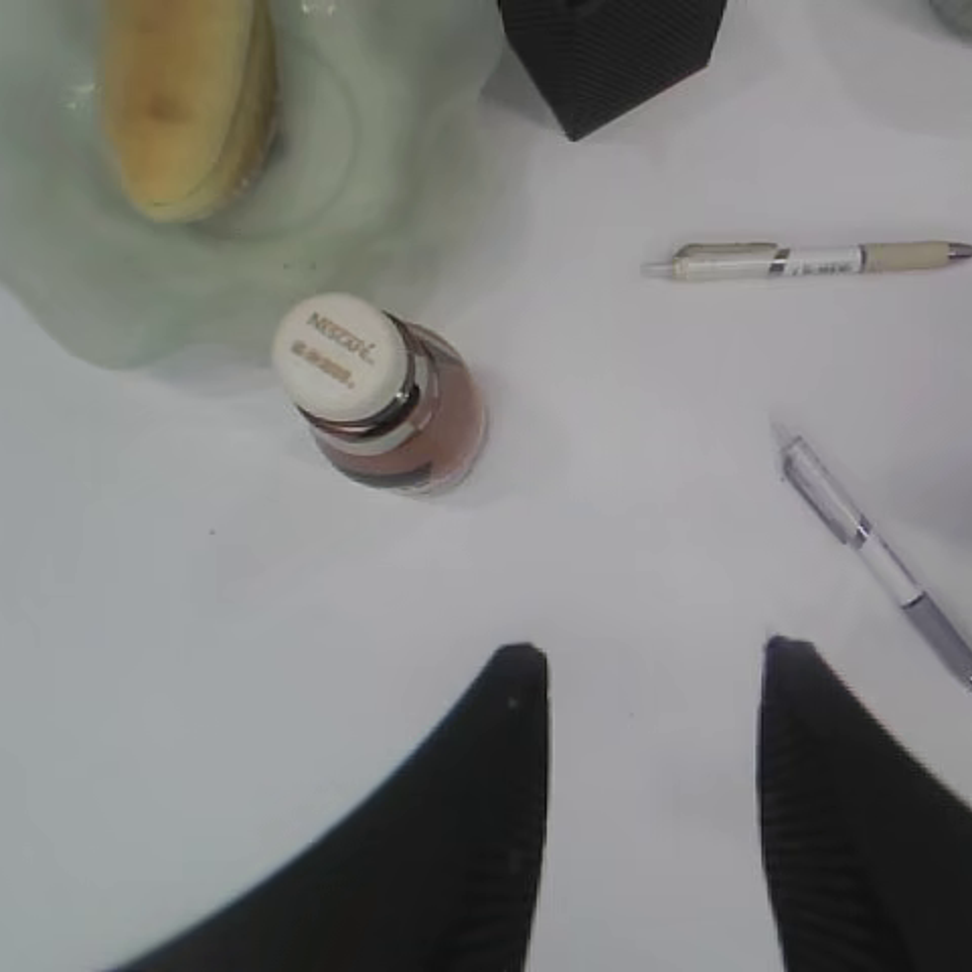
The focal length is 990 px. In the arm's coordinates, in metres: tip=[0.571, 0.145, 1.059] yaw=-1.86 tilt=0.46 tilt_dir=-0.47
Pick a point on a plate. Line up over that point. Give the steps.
Plate: at (69, 244)
Where the gripper would land: (581, 590)
Error right in the image ~ -0.198 m
Error up in the image ~ 0.134 m
Image right, in the arm's axes = (cos(yaw), sin(yaw)) = (cos(-1.86), sin(-1.86)) = (-0.285, -0.958)
Image up, in the arm's axes = (-sin(yaw), cos(yaw)) = (0.958, -0.285)
Move = error right * image right + error up * image up = -0.198 * (-0.285, -0.958) + 0.134 * (0.958, -0.285) = (0.185, 0.151) m
New position = tip + move = (0.571, 0.145) + (0.185, 0.151) = (0.756, 0.296) m
Distance to move = sqrt(0.185**2 + 0.151**2) = 0.239 m
Lined up to begin with (within 0.02 m)? 0.239 >= 0.02, so no
